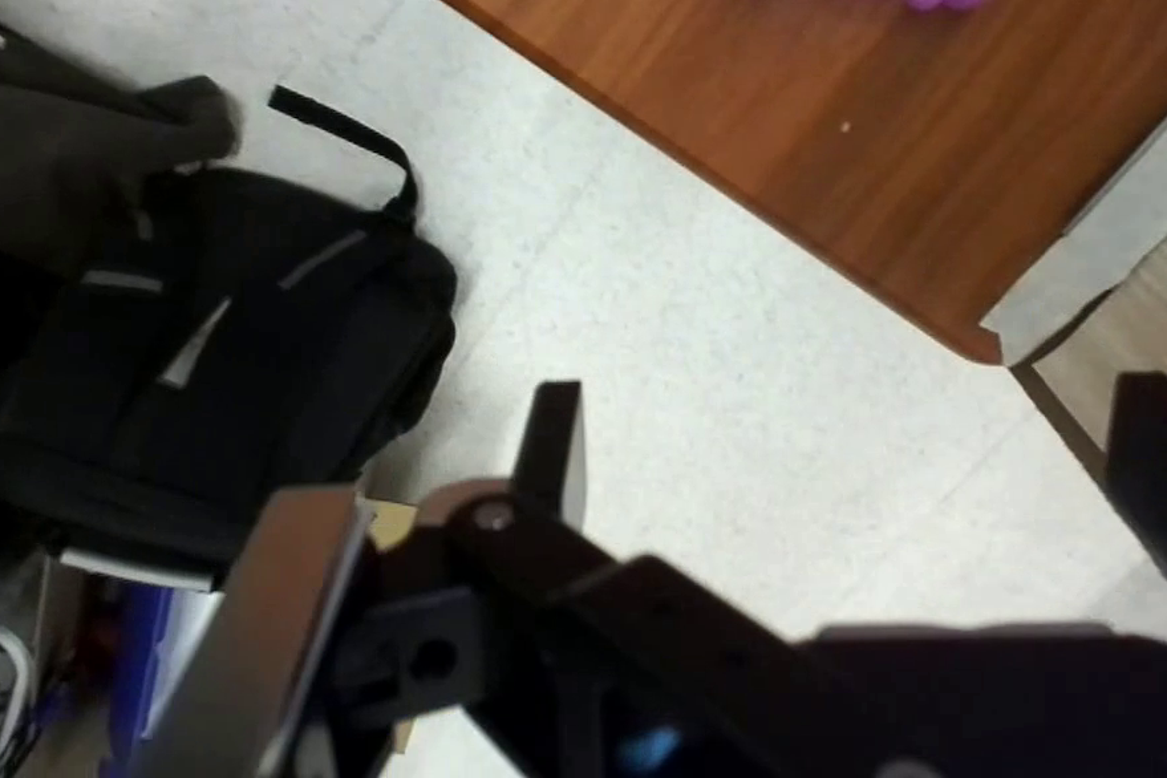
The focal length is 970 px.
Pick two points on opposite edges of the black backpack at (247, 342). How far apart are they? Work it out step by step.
True size ≈ 48.3 cm
Endpoints: (97, 551), (391, 143)
Size in the image = √((391 - 97)² + (551 - 143)²) = 503 px
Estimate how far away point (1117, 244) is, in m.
0.29
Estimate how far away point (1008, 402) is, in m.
1.22
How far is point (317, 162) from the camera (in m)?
1.06
